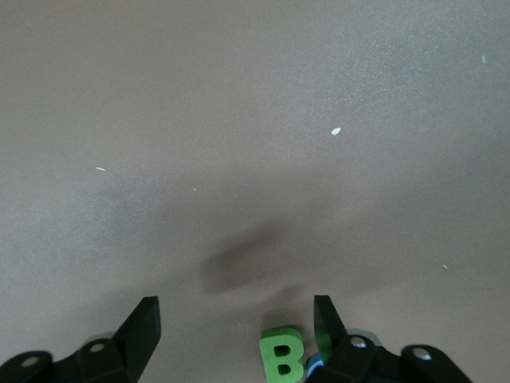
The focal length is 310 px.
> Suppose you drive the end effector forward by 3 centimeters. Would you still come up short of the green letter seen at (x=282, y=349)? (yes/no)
no
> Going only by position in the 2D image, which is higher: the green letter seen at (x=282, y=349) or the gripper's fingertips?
the gripper's fingertips
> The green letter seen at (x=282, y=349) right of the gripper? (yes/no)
yes
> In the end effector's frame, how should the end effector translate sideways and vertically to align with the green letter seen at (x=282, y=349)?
right by 2.6 centimeters, down by 3.7 centimeters
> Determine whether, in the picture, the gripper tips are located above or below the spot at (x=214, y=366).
above
